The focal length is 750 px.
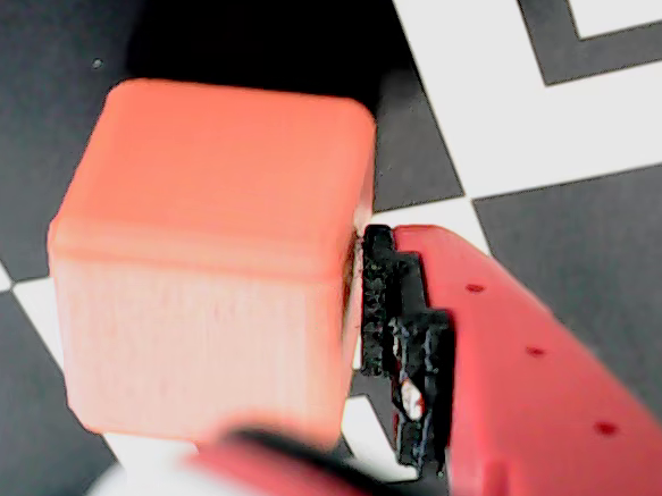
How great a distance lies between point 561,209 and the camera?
0.282 ft

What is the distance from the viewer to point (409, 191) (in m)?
0.087

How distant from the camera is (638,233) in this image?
86 millimetres

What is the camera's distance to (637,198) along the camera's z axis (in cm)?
8.4

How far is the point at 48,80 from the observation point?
0.283ft

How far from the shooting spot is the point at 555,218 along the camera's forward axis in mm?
87

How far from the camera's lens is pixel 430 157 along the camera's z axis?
84 millimetres

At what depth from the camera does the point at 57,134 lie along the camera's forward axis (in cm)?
9.0

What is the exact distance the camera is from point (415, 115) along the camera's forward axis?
0.082 metres
